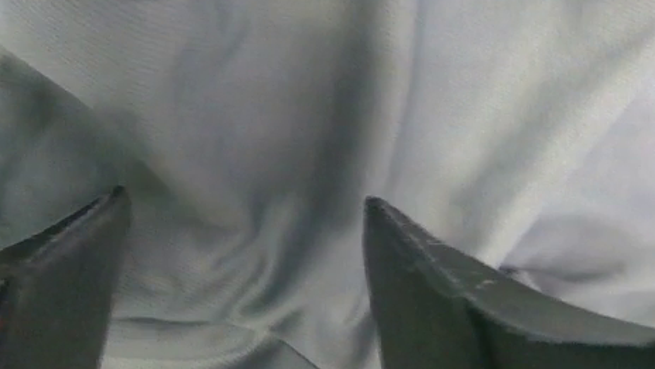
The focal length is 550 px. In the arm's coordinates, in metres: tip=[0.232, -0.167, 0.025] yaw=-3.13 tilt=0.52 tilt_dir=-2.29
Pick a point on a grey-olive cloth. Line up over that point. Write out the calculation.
Grey-olive cloth: pixel (260, 13)
Where the gripper would land: (226, 175)
Gap right in the picture ≈ 0.010 m
Gap up in the picture ≈ 0.048 m
Picture right, in the arm's axes = (cos(yaw), sin(yaw)) = (cos(-3.13), sin(-3.13)) = (-1.000, -0.012)
Picture up, in the arm's axes = (-sin(yaw), cos(yaw)) = (0.012, -1.000)
Move = gap right × picture right + gap up × picture up = 0.010 × (-1.000, -0.012) + 0.048 × (0.012, -1.000) = (-0.009, -0.048) m
New position = tip + move = (0.232, -0.167) + (-0.009, -0.048) = (0.223, -0.215) m
Length of the move = √((-0.009)² + (-0.048)²) = 0.049 m
Lined up before moving (within 0.02 m)? 0.049 ≥ 0.02, so no
